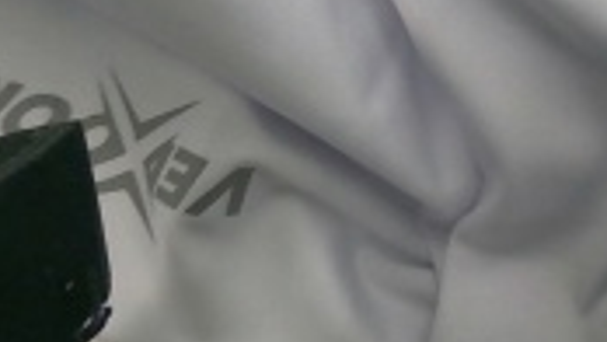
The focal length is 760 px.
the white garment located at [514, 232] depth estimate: 8.6cm
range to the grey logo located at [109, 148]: 13.6cm
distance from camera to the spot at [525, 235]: 8.5cm
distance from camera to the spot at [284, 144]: 12.0cm
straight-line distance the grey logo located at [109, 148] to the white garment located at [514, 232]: 7.7cm
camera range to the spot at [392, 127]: 10.6cm
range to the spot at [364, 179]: 12.1cm
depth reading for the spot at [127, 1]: 11.3cm
